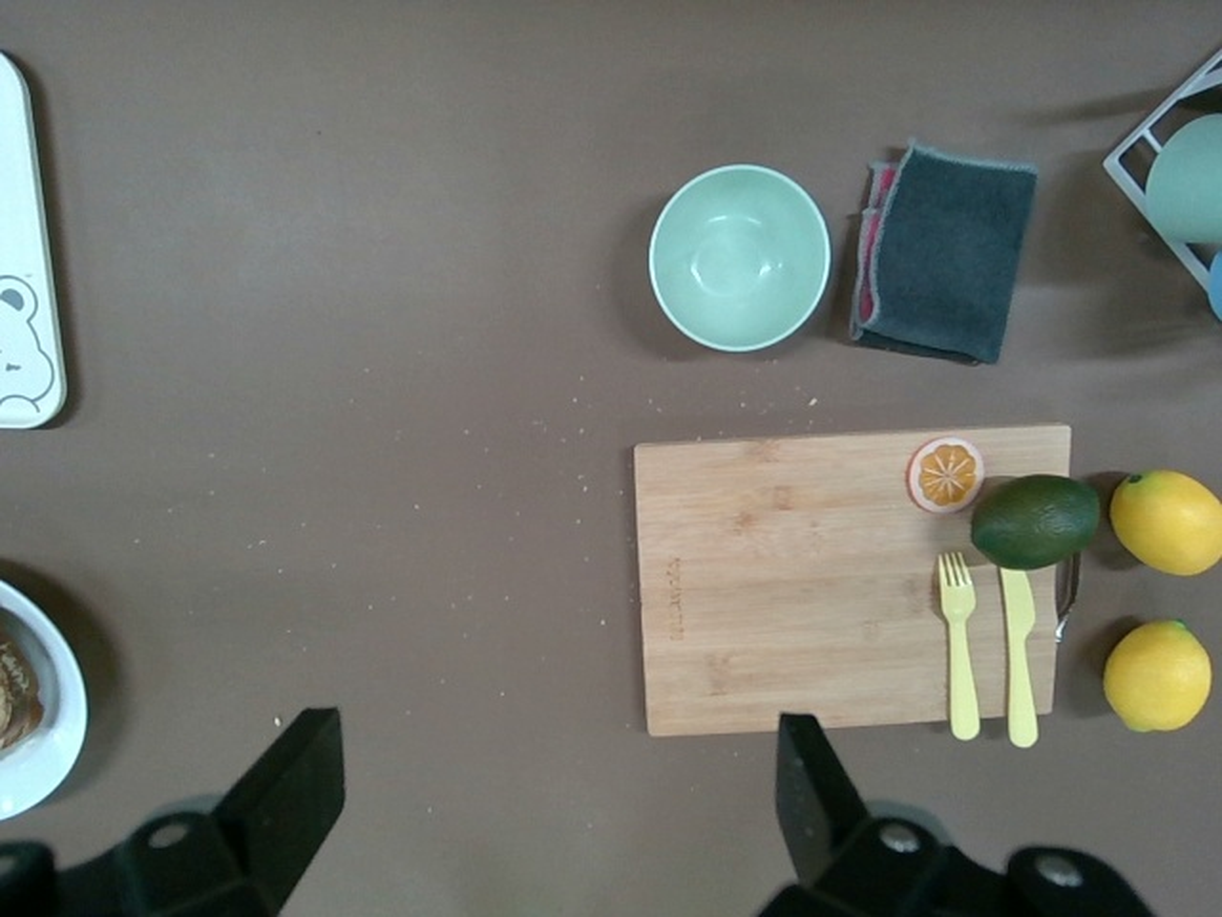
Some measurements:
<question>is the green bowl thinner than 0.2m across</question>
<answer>Yes</answer>
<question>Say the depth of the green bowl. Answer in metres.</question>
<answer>About 0.522m</answer>
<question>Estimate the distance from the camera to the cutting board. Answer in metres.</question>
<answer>About 0.566m</answer>
